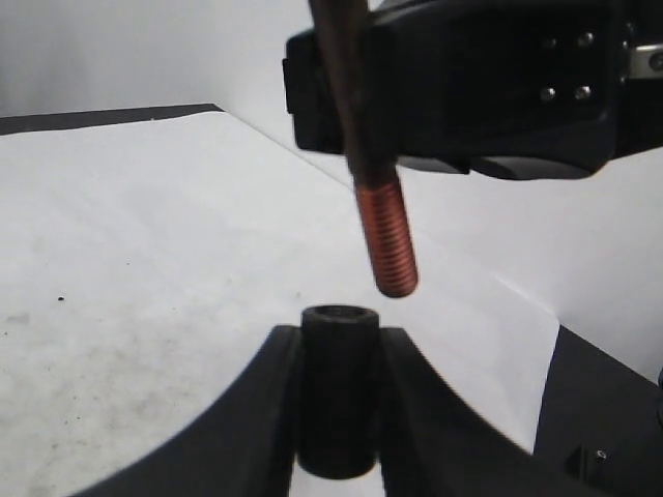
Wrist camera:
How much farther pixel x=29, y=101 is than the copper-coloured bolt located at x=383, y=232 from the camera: ninety-five centimetres.
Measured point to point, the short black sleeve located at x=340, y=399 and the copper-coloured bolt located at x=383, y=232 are four centimetres apart.
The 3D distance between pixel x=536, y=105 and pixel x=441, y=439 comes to seven centimetres.
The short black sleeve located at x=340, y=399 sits eleven centimetres from the camera.
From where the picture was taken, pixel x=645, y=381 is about sixty-three centimetres away.
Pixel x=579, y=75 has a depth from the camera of eleven centimetres.
